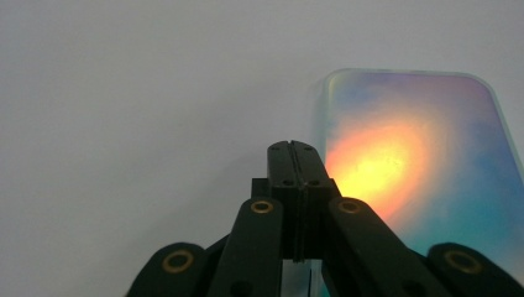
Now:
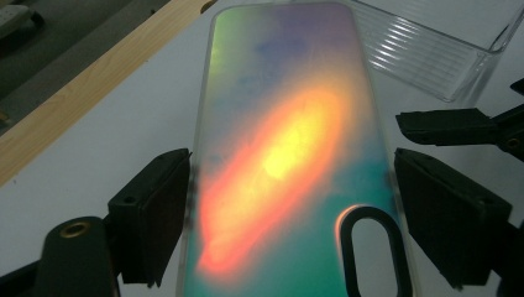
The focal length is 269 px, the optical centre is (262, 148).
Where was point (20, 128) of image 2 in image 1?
out of view
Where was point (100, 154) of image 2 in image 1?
out of view
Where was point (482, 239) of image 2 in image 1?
on the gripper
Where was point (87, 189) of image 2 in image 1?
out of view
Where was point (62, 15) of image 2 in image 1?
out of view
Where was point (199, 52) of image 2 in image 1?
out of view
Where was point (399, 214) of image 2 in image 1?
out of view
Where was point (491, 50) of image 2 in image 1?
out of view
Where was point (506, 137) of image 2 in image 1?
out of view
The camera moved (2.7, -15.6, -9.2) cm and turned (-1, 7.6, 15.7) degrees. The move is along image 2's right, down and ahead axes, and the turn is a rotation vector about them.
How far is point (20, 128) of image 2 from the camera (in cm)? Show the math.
Same point in image 1: out of view, so can't triangulate
Estimated depth ≈ 36.1 cm
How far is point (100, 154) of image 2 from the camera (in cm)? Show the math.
Same point in image 1: out of view, so can't triangulate
Estimated depth ≈ 30.5 cm
